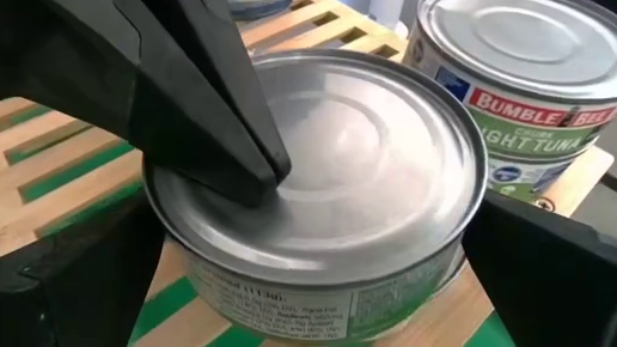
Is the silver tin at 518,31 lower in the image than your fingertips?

No

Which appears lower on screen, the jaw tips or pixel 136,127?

The jaw tips

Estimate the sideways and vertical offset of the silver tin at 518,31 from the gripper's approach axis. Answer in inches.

Right: 3.4 inches, up: 1.5 inches

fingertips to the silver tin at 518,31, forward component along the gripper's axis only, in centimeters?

6.4 centimeters

